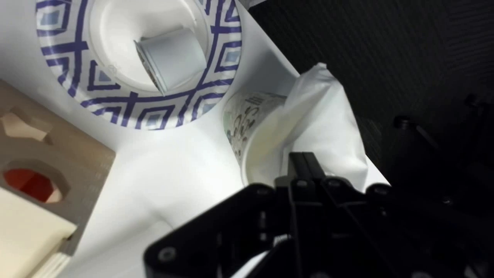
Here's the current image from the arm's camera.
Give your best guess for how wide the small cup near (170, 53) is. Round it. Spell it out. Five centimetres.
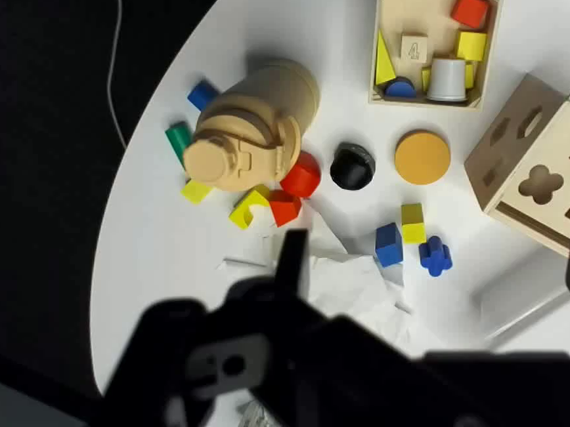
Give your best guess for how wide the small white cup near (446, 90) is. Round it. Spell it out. Four centimetres.
